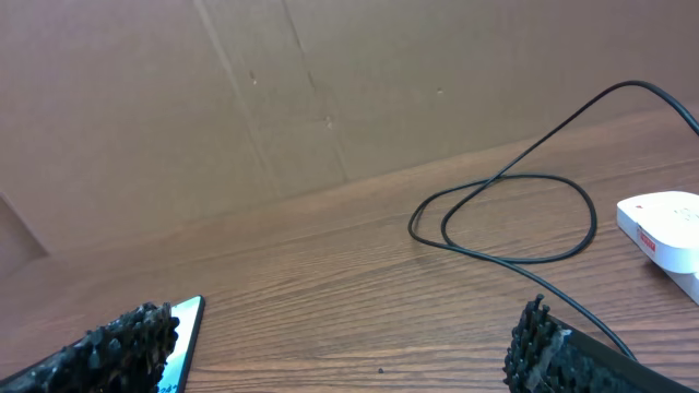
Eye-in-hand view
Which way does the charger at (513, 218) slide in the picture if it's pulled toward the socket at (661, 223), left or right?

right

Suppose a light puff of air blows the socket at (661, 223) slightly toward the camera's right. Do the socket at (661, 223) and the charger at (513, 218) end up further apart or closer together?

further apart

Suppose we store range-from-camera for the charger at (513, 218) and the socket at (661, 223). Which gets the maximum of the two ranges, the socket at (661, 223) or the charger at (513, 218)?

the charger

